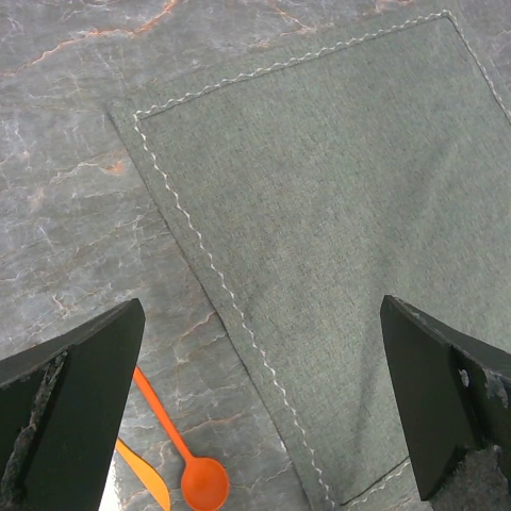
Operator: Which way is the spoon located at column 191, row 468 from the fingertips, left or right, and how far? I need it in cm. Positive means left.
Robot: 6.6
Operator: how far is the spoon located at column 191, row 468 in front of gripper along the direction its pointing
I need it in cm.
Robot: 1.1
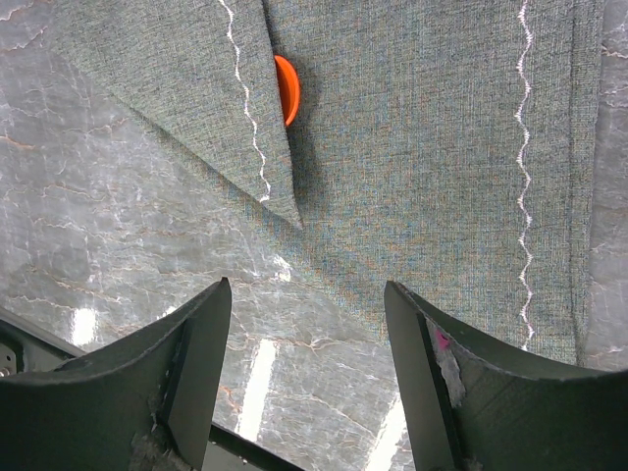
Operator: Which way is the utensils from the fingertips, left or right, and how far? I need it in cm. Count left as positive.
Robot: 1.1
Operator: how far is the napkin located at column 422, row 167 in front of gripper along the direction its pointing
I need it in cm.
Robot: 9.0
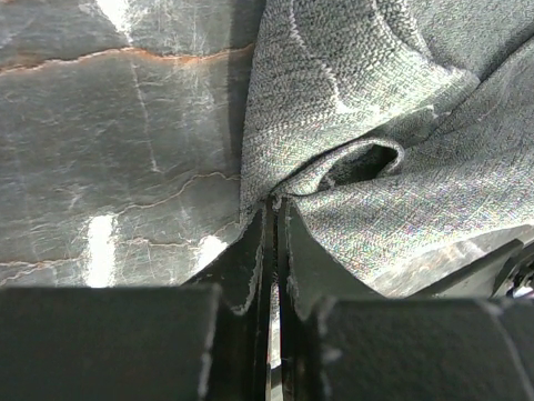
Operator: Which way is the napkin located at column 420, row 54 from the fingertips, left or right, and how far? I need it in cm. Use signs: + is left.
Robot: -3.8
Operator: how far is the napkin located at column 420, row 54 in front of gripper along the direction its pointing
I need it in cm.
Robot: 1.2
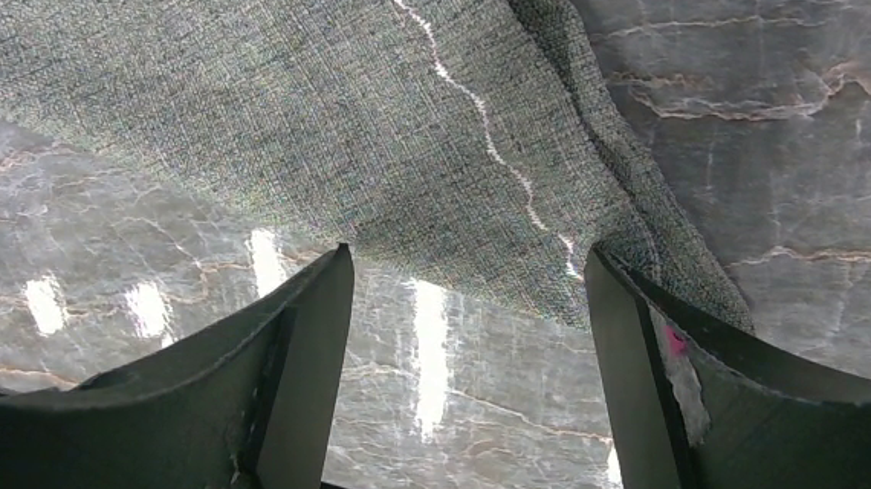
Operator: Which way is the napkin located at column 220, row 26 from the fingertips, left or right, and how far? I need it in cm. Positive means left.
Robot: 6.0
Operator: how far is the napkin located at column 220, row 26 in front of gripper along the direction its pointing
I need it in cm.
Robot: 4.2
